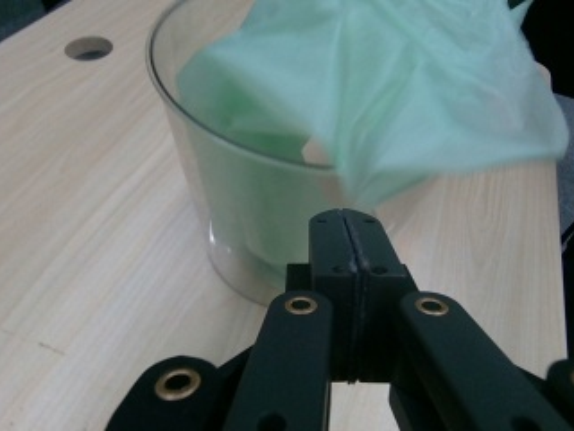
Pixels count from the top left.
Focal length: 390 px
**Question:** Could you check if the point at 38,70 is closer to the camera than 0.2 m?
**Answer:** nope

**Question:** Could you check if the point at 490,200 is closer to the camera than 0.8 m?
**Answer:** yep

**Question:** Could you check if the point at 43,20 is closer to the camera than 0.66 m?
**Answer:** yep

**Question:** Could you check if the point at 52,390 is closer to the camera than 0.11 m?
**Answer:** nope

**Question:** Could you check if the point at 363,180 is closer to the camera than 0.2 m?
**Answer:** yep

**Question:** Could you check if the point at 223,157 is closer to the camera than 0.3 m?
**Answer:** yep

